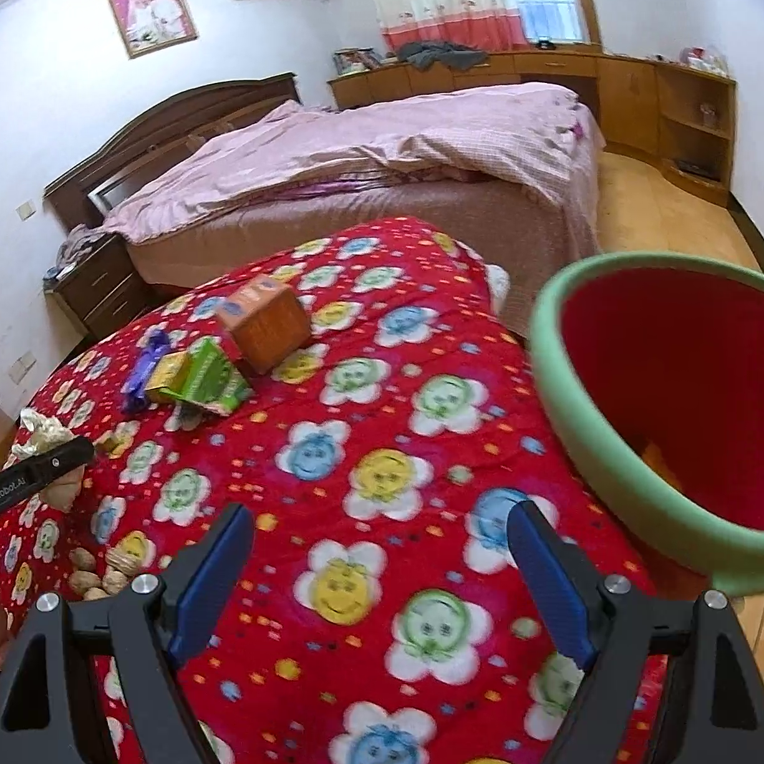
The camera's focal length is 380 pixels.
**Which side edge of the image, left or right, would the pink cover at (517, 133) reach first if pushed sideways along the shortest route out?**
Right

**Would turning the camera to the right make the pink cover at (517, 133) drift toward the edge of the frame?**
No

